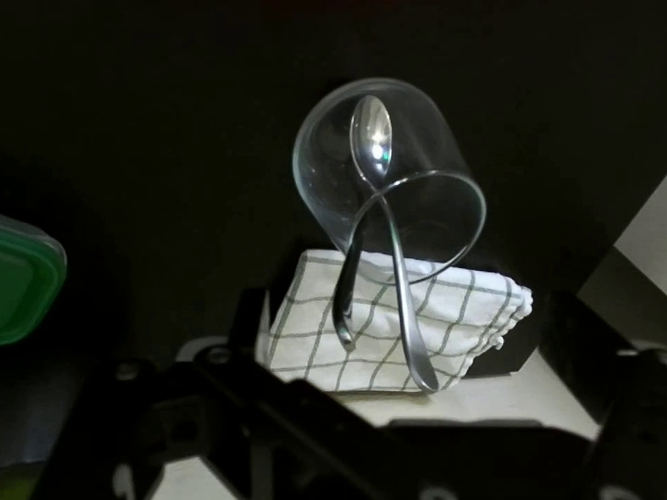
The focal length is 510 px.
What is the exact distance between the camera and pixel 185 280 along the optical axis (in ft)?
1.205

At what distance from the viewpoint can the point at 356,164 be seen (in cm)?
27.5

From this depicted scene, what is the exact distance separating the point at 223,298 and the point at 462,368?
9.51 inches

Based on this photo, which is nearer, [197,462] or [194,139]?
[194,139]

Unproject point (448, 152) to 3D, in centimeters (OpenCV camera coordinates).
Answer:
(5.5, -4.7, 24.9)

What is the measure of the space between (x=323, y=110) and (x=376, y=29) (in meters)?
0.052

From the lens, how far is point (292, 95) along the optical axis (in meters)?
0.297

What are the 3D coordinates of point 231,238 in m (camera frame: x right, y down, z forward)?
(-0.072, -0.008, 0.354)

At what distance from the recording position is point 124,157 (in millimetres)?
293

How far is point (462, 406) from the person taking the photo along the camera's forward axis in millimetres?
549

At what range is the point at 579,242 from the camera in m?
0.465

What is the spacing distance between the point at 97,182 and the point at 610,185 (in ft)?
1.268

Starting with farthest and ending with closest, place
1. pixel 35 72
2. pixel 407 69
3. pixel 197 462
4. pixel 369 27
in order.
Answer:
pixel 197 462 → pixel 407 69 → pixel 369 27 → pixel 35 72

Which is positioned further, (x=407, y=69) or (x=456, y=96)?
(x=456, y=96)

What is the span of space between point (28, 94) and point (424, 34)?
21.7 cm

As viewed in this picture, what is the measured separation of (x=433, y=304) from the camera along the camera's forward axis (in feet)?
1.411

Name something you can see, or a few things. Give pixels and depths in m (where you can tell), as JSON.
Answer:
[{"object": "silvery spoon", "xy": [373, 132], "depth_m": 0.275}, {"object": "fork", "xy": [346, 292]}]

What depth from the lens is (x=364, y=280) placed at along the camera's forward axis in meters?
0.403
